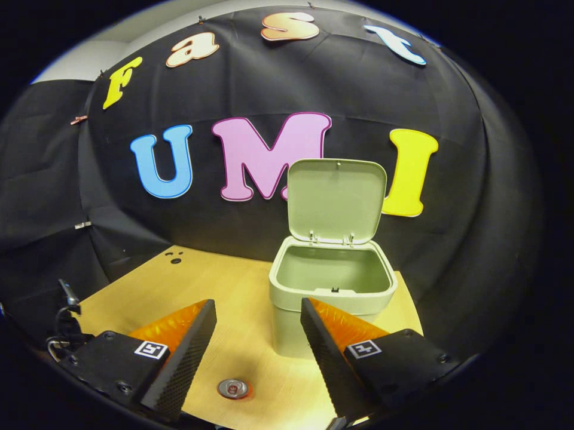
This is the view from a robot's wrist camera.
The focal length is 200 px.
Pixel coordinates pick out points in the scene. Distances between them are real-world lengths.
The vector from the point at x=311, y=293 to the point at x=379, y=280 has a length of 161 mm.
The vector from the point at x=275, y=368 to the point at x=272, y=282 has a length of 300 mm.
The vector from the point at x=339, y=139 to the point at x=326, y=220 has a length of 272 mm.
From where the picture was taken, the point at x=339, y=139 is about 490 mm away.
